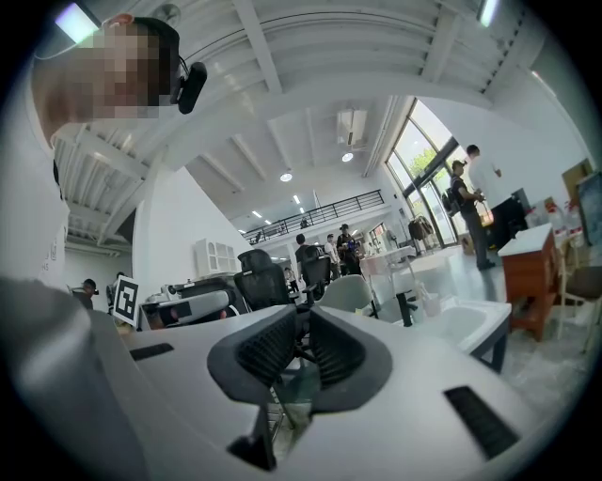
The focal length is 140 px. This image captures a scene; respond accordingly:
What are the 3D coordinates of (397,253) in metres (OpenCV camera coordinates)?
(1.531, 0.243, 2.059)

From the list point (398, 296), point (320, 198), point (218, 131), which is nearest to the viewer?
point (398, 296)

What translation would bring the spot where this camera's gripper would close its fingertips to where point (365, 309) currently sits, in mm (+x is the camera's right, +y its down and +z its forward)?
(507, 521, 913)

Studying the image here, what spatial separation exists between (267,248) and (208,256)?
4640 mm

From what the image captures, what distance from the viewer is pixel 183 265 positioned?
2.006 m

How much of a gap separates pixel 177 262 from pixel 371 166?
7.956 meters

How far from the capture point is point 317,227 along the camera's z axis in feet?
21.760

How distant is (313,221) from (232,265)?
4.764 m

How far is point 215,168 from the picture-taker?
206.82 inches

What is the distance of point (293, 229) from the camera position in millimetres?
7309

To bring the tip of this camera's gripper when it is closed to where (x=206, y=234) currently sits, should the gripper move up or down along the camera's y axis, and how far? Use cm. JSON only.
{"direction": "up", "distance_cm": 13.9}

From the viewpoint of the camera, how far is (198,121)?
89.9 centimetres

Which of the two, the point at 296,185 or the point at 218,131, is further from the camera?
the point at 296,185

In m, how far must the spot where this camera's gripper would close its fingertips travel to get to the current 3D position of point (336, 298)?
0.912

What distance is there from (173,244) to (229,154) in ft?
16.544

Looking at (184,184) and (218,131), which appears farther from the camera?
(184,184)

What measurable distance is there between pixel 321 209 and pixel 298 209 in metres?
1.403

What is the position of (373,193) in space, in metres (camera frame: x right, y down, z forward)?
(3.647, -2.337, 6.711)

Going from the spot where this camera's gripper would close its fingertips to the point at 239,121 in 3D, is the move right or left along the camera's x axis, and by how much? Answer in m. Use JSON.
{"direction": "left", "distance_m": 0.608}

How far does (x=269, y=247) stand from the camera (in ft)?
22.757

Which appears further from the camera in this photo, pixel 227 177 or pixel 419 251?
pixel 227 177

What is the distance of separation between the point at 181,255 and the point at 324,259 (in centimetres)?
238.3

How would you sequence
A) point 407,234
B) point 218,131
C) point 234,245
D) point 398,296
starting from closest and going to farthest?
point 398,296, point 218,131, point 234,245, point 407,234

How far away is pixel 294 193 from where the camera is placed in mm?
7309

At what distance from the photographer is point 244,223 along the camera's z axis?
315.55 inches

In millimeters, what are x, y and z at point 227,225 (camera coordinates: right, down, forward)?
(-2140, -349, 3720)

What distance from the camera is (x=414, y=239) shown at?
4635 mm
